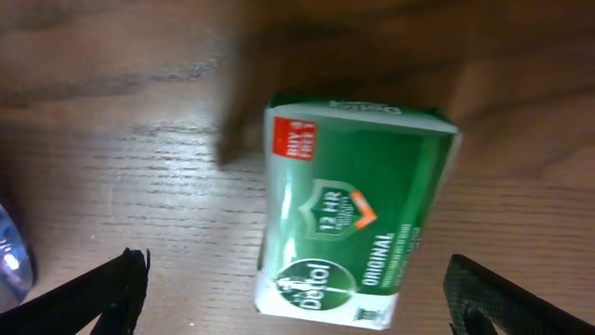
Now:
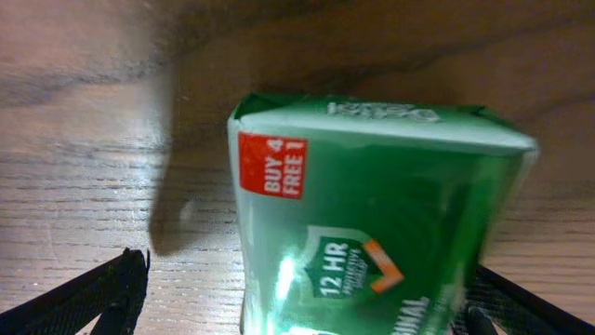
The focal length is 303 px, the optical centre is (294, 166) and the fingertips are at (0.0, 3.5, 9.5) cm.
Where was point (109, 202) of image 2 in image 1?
[162, 170]
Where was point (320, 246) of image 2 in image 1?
[322, 194]
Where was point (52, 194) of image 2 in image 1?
[118, 163]
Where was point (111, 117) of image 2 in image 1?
[173, 106]
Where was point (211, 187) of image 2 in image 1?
[243, 160]
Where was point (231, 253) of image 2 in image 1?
[251, 214]
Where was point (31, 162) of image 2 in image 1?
[107, 137]
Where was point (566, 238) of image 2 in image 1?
[502, 209]
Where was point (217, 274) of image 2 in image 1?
[239, 231]
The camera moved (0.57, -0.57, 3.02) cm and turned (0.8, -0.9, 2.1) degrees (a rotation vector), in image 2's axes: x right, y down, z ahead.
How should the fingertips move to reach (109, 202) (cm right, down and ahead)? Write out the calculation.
Match in image 1: (162, 170)
Lens distortion: small
With the camera's turn undone = (162, 170) rotated by (-0.8, 0.9, -2.1) degrees = (168, 179)
Shift in x = 168 - 109 = 59 px
Pixels from centre = 168 - 294 = -126 px
Depth = (focal length · move right - pixels from centre · move ahead) / shift = (303 · 0.57 - (-126) · 3.02) / 59 = (172.71 - (-380.52)) / 59 = 553.23 / 59 = 9.4 cm
Right of the camera = (x - centre x) · depth / focal length = (109 - 294) · 9.4 / 303 = -5.7 cm
Down from the camera = (y - centre y) · depth / focal length = (202 - 166) · 9.4 / 303 = 1.1 cm
Offset = (right, down, depth) - fingertips = (-5.7, 1.1, 9.4) - (0.0, 3.5, 9.5) = (-5.7, -2.4, -0.1) cm
Would closing now pinch that exact spot? no
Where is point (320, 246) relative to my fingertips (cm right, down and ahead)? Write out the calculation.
Match in image 1: (322, 194)
Lens distortion: small
With the camera's turn undone = (322, 194) rotated by (-0.8, 0.9, -2.1) degrees = (328, 197)
Shift in y = 197 - 246 = -49 px
Pixels from centre = 197 - 166 = 31 px
Depth = (focal length · move down - pixels from centre · move ahead) / shift = (303 · (-0.57) - 31 · 3.02) / (-49) = (-172.71 - 93.62) / (-49) = -266.33 / (-49) = 5.4 cm
Right of the camera = (x - centre x) · depth / focal length = (320 - 294) · 5.4 / 303 = 0.5 cm
Down from the camera = (y - centre y) · depth / focal length = (246 - 166) · 5.4 / 303 = 1.4 cm
Offset = (right, down, depth) - fingertips = (0.5, 1.4, 5.4) - (0.0, 3.5, 9.5) = (0.5, -2.1, -4.1) cm
Would closing now pinch that exact spot? no
